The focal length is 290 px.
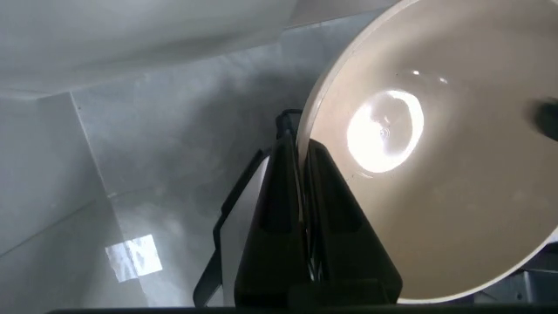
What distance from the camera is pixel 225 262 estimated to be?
0.472 metres

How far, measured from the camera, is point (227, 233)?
1.534ft

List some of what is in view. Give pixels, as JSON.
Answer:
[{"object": "large bowl", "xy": [436, 157]}]
